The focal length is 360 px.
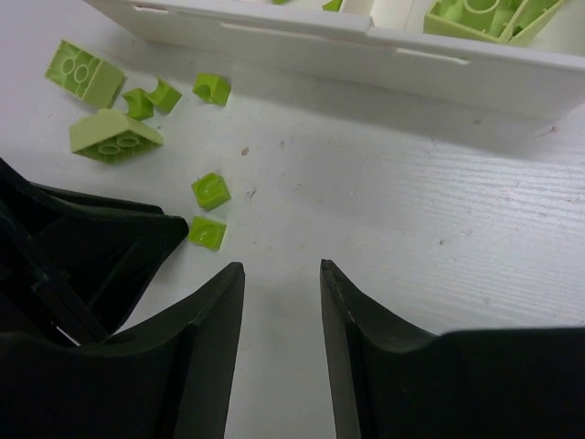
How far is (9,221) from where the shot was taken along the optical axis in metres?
0.123

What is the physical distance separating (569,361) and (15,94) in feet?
1.287

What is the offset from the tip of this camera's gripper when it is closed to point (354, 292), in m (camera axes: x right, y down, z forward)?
(0.023, 0.001, -0.043)

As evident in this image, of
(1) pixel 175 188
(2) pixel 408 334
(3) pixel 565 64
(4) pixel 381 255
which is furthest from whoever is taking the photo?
(1) pixel 175 188

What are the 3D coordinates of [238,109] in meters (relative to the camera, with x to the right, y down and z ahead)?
(-0.035, -0.071, 0.227)

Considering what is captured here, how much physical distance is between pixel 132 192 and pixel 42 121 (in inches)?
4.56

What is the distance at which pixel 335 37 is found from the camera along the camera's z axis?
0.152m

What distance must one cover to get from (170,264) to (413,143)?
16.3cm

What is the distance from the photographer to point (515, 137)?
173mm

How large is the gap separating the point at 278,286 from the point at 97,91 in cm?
18.4

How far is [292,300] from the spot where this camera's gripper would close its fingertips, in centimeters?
5.8

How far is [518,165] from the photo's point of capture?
0.563 ft

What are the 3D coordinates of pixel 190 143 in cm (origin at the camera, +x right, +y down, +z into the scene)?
(-6.8, -5.2, 23.6)

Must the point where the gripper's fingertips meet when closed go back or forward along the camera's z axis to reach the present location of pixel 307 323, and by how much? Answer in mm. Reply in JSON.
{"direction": "forward", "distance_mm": 48}

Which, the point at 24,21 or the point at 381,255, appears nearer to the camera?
the point at 381,255

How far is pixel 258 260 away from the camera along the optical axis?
0.692 ft

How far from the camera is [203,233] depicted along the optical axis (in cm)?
21.6

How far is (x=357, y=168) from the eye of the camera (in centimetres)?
19.8

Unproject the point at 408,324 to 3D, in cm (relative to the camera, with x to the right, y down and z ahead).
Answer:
(2.6, 2.4, 8.3)

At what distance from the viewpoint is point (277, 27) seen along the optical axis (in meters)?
0.160

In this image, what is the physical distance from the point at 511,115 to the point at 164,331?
181 mm

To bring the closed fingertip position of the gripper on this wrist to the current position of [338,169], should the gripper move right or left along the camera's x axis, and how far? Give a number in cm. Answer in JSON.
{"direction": "right", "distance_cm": 3.0}

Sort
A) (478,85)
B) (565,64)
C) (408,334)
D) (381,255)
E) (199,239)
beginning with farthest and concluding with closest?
(199,239), (381,255), (478,85), (565,64), (408,334)

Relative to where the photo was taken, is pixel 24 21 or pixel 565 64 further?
pixel 24 21

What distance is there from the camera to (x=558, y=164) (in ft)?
0.545

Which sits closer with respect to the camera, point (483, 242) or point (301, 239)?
point (483, 242)

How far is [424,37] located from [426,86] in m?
0.043
